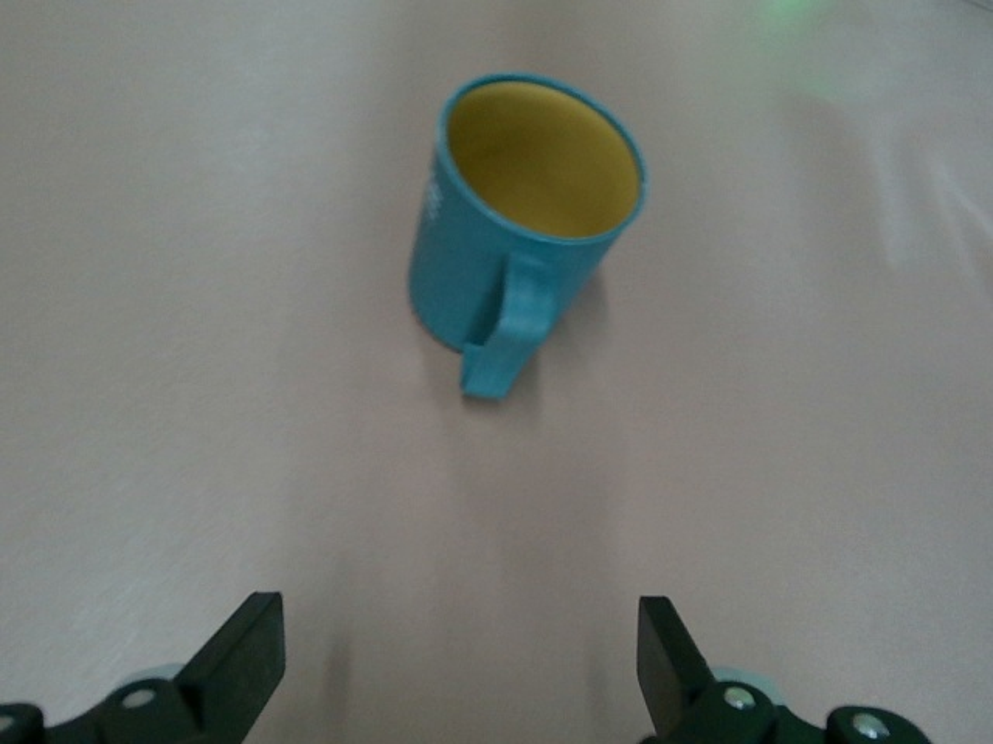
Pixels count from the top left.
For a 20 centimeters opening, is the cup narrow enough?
Yep.
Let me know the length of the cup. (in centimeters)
11.5
